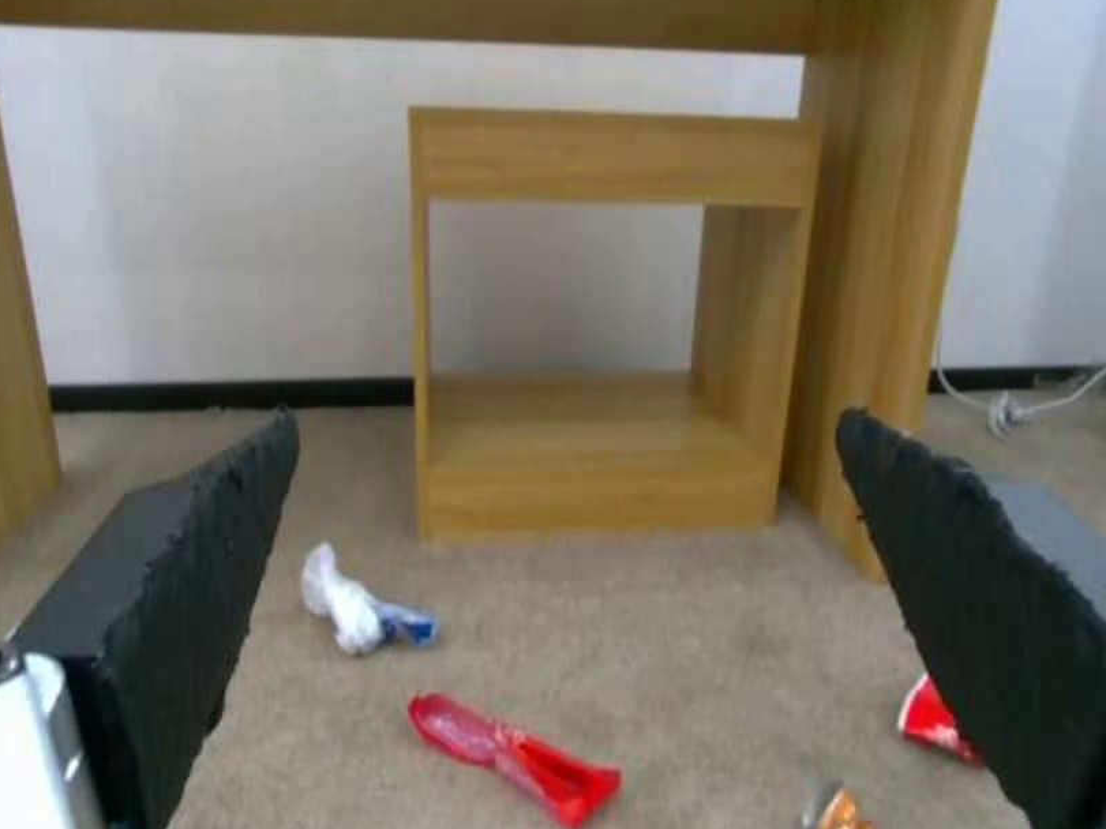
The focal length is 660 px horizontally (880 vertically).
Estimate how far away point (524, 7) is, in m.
1.045
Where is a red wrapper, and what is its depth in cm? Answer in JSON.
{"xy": [516, 758], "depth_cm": 64.6}
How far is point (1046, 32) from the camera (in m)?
1.426
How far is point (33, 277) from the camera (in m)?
1.320
